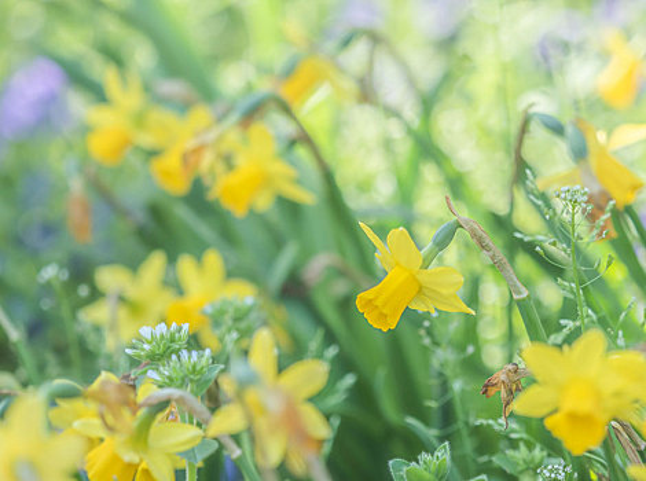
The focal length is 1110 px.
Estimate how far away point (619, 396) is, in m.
0.423
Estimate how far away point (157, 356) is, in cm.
49.4
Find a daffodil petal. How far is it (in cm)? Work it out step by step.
Location: (264, 355)
Endpoints: (261, 327), (267, 384)
Apparent span = sqrt((267 - 261)^2 + (384 - 327)^2) = 57 px
Real span ≈ 2.2 cm
Depth = focal length * real span / apparent span = 1110 * 2.2 / 57 = 42.8 cm
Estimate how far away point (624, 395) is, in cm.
42.1
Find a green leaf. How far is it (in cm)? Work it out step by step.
Location: (199, 451)
Endpoints: (183, 458), (217, 444)
Apparent span = sqrt((217 - 183)^2 + (458 - 444)^2) = 37 px
Real span ≈ 1.6 cm
Depth = focal length * real span / apparent span = 1110 * 1.6 / 37 = 48.0 cm
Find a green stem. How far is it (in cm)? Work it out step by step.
Location: (576, 272)
Endpoints: (572, 209), (582, 330)
Apparent span = sqrt((582 - 572)^2 + (330 - 209)^2) = 121 px
Real span ≈ 5.3 cm
Depth = focal length * real span / apparent span = 1110 * 5.3 / 121 = 48.6 cm
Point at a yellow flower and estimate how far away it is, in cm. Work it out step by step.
Location: (407, 283)
Endpoints: (359, 224), (473, 312)
Apparent span = sqrt((473 - 359)^2 + (312 - 224)^2) = 144 px
Real span ≈ 6.5 cm
Depth = focal length * real span / apparent span = 1110 * 6.5 / 144 = 50.1 cm
